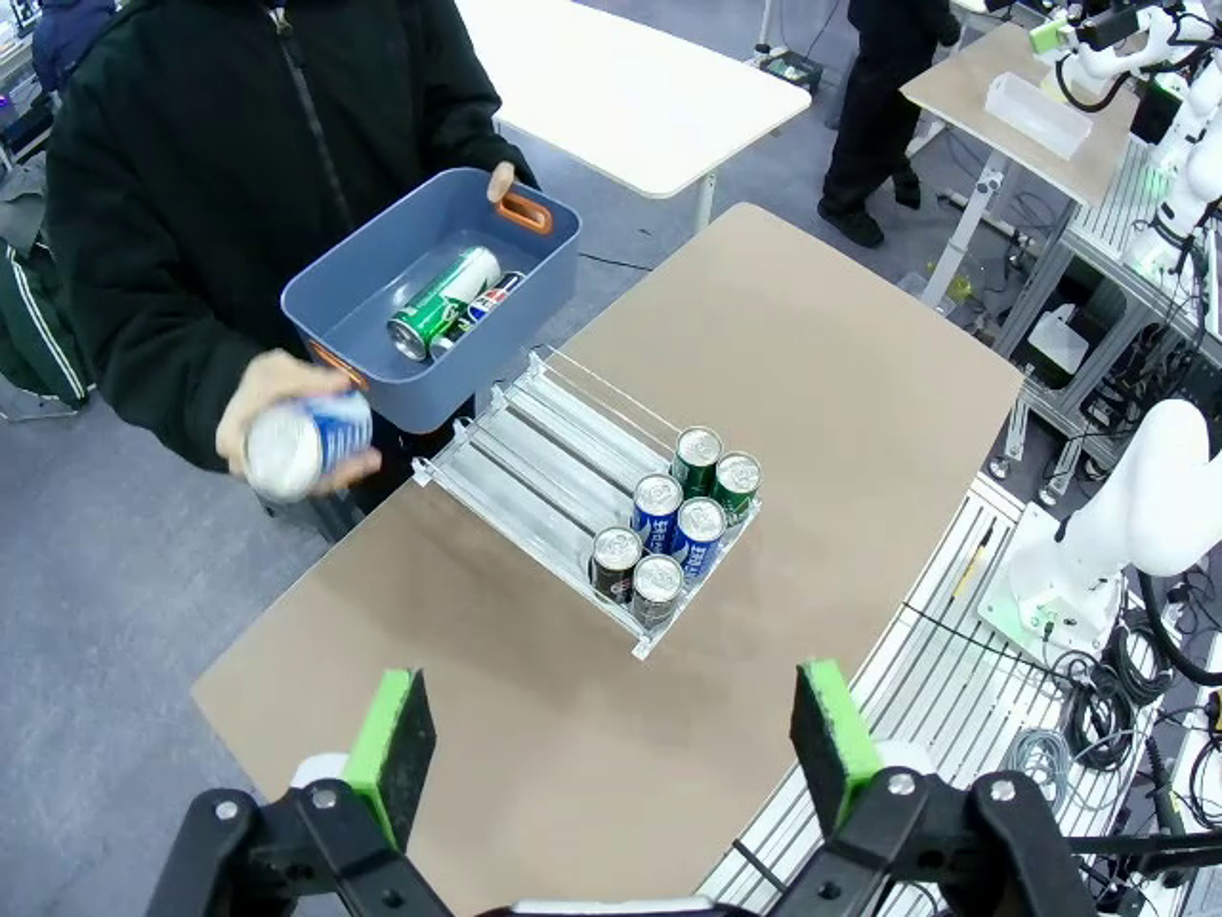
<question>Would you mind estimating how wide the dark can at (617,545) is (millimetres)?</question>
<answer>around 47 millimetres</answer>
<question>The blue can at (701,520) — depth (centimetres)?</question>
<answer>around 70.5 centimetres</answer>
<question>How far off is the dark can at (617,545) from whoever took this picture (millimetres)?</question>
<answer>around 710 millimetres</answer>
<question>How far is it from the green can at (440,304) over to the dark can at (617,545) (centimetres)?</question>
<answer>around 30.3 centimetres</answer>
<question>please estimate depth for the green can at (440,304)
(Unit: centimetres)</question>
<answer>around 64.3 centimetres</answer>
